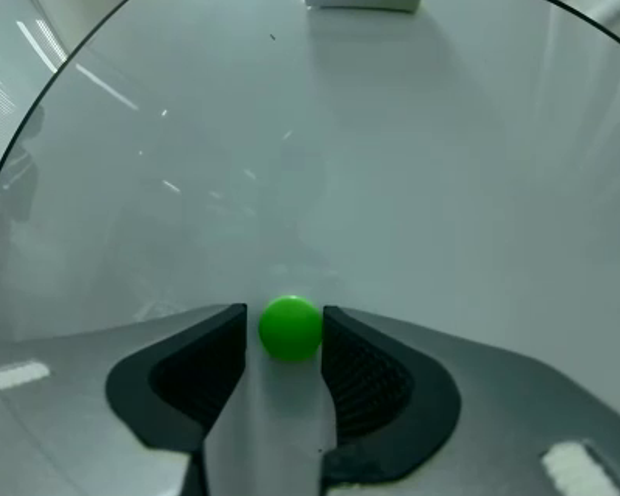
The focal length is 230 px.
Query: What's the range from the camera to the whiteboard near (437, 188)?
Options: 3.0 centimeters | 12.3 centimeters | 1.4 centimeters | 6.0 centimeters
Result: 12.3 centimeters
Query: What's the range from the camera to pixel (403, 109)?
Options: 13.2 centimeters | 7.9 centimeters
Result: 13.2 centimeters
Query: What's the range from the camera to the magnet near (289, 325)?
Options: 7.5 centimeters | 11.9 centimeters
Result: 11.9 centimeters
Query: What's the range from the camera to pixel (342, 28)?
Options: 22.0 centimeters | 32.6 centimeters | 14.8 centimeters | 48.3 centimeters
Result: 14.8 centimeters
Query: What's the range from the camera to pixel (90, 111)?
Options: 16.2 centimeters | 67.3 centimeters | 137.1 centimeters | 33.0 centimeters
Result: 16.2 centimeters
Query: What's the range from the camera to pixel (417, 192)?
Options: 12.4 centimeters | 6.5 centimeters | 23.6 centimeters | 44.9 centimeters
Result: 12.4 centimeters
